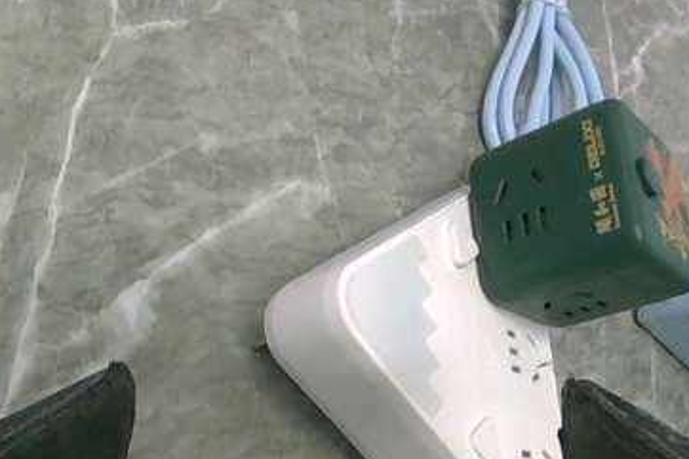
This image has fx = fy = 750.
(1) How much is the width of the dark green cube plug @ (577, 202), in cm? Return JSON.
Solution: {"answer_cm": 7.3}
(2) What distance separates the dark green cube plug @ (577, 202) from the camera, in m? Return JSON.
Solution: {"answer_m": 0.230}
